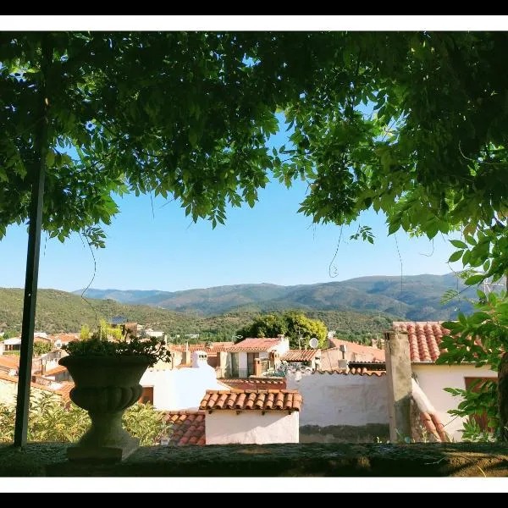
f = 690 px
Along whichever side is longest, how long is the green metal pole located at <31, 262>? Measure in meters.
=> 1.99m
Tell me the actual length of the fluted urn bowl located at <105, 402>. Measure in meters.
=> 0.48m
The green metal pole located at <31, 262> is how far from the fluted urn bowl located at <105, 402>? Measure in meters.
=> 0.78m
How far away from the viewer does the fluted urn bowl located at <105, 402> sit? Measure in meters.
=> 3.24m
